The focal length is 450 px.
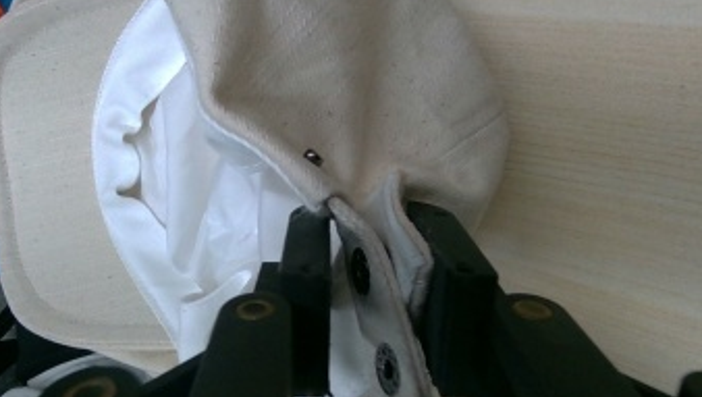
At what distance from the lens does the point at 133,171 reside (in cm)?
22.1

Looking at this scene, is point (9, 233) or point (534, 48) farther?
point (9, 233)

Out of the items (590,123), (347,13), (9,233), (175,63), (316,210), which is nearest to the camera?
(316,210)

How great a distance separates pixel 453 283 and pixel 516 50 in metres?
0.11

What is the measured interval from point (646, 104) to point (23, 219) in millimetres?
287

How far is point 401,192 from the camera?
0.10 m

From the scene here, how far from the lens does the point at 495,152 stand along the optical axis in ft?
0.42

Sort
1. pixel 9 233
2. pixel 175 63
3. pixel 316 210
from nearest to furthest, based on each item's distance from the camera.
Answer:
1. pixel 316 210
2. pixel 175 63
3. pixel 9 233

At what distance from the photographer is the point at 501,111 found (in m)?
0.14

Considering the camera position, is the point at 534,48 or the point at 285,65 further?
the point at 534,48

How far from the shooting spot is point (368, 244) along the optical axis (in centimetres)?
8.7

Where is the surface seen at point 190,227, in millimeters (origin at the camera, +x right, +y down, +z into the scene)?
(-69, 13, 191)

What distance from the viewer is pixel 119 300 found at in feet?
0.78

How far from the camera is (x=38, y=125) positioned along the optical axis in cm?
22.5

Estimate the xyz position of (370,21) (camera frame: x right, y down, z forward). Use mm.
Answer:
(5, -48, 125)

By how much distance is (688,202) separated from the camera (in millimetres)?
137

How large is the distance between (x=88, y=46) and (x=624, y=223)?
0.777 feet

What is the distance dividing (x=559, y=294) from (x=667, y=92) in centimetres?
6.9

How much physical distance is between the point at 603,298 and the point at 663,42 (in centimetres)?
7.9

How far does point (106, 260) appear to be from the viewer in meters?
0.24

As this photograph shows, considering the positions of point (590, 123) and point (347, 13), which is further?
point (590, 123)

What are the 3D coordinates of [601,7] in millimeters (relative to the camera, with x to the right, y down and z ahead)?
(76, -58, 142)
